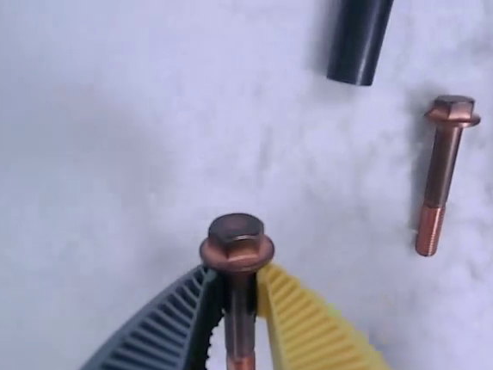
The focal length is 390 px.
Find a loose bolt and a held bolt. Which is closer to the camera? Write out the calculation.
Loose bolt: pixel (444, 172), depth ≈ 16.7 cm
Held bolt: pixel (234, 292), depth ≈ 12.2 cm
Depths: 12.2 < 16.7
Answer: held bolt
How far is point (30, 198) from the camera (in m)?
0.18
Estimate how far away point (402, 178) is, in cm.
17.5
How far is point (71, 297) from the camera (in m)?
0.20
